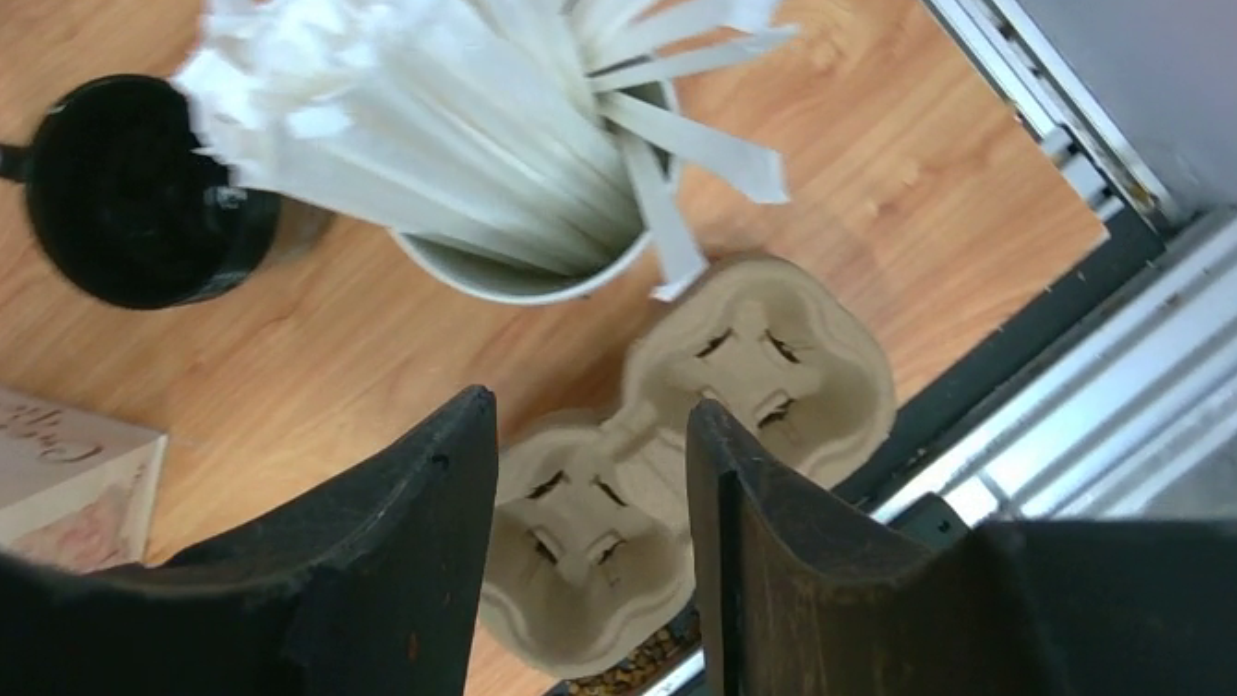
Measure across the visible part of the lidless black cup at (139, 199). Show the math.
Real span ≈ 9.3 cm
Endpoints: (42, 120), (241, 282)
Apparent span = sqrt((241 - 42)^2 + (282 - 120)^2) = 257 px
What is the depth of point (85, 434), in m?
0.40
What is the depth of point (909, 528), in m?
0.42
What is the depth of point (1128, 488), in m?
0.41
